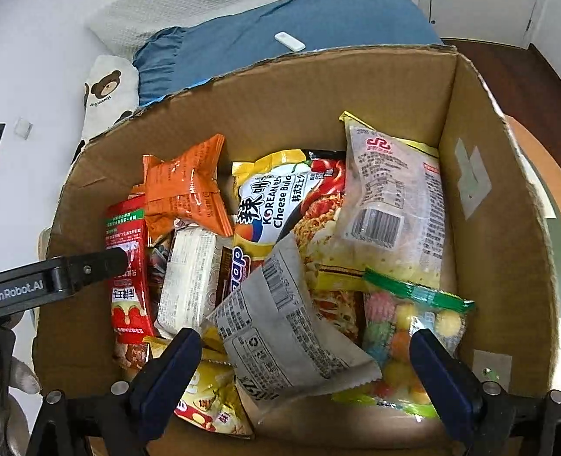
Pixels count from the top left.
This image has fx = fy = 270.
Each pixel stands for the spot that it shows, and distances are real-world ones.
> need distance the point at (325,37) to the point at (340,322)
101.7 cm.
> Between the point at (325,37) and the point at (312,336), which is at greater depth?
The point at (325,37).
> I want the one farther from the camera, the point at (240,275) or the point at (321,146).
The point at (321,146).
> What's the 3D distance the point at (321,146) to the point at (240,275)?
12.8 cm.
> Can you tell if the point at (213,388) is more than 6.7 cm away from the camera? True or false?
True.
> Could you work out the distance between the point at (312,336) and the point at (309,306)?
1.6 cm.
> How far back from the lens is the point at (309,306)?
13.4 cm.
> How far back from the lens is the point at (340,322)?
15.2 cm.
